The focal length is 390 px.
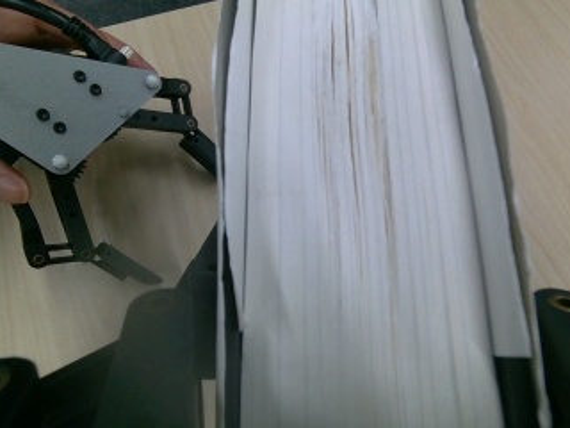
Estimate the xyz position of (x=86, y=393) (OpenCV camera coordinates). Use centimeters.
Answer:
(-3.2, 2.9, 6.3)

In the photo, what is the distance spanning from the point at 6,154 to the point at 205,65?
0.17m

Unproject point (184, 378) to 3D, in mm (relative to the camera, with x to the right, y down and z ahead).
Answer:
(-14, 23, 55)

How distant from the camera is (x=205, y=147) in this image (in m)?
0.25

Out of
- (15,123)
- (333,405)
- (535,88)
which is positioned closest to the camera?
(333,405)

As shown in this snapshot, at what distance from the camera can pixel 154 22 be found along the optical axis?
12.99 inches

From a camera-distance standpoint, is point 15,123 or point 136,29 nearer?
point 15,123

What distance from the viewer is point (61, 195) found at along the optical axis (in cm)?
20.2

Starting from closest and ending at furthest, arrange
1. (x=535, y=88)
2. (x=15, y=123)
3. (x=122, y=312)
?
(x=15, y=123) < (x=122, y=312) < (x=535, y=88)

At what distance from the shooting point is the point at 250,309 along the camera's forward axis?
70 millimetres

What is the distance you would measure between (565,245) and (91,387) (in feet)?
1.00

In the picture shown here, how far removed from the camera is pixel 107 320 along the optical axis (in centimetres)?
25.0

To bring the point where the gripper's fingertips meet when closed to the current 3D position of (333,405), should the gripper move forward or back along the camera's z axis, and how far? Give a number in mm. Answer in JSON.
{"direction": "back", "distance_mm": 47}

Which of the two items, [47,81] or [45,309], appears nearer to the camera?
[47,81]

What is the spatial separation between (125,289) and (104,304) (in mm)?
15

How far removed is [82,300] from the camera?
254mm

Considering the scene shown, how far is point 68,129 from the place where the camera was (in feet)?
0.50

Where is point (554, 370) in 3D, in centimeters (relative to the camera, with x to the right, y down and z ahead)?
(4.2, 2.5, 5.8)

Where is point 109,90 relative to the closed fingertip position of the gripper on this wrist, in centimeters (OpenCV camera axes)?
(-8.4, -5.8, 4.5)

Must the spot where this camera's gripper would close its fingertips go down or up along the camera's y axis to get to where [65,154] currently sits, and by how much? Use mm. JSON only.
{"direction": "up", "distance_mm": 32}

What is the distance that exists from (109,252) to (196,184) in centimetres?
8.1

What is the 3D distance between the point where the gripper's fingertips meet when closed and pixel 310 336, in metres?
0.05

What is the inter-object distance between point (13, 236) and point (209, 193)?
0.13 metres

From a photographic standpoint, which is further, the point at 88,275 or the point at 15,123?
the point at 88,275

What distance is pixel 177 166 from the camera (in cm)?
28.5

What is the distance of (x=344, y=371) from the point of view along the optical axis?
6.6 cm

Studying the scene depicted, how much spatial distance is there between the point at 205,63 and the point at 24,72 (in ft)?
0.62
